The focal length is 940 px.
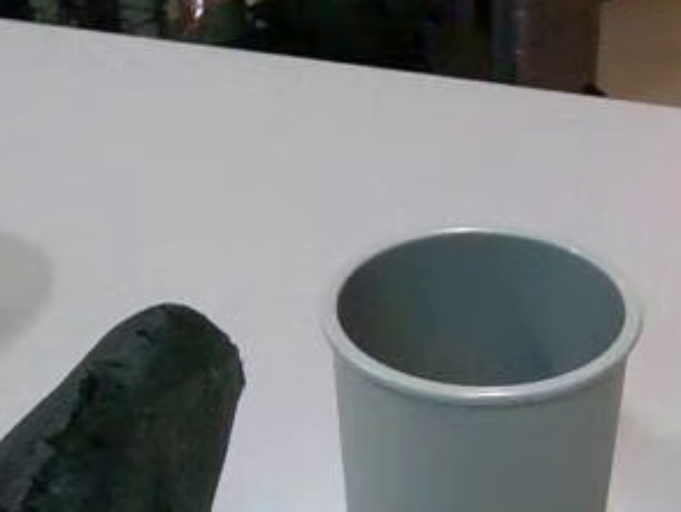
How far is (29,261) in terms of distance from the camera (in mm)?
423

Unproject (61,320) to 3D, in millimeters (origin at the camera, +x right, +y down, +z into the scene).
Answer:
(-106, 25, 384)

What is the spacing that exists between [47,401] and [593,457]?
0.576ft

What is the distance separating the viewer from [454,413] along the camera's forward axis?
206 mm

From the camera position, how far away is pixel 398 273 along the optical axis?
26.0 cm

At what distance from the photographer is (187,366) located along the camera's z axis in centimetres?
9.0

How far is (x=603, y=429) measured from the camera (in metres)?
0.226

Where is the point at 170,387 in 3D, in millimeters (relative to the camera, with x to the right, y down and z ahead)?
(-14, 12, 86)

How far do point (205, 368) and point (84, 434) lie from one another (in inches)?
0.78

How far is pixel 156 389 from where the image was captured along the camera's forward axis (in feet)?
0.274

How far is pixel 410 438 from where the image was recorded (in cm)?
21.6

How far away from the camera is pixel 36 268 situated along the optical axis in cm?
41.9

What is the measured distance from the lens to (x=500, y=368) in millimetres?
272

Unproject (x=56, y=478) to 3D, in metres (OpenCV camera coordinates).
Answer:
(-0.020, 0.016, 0.070)
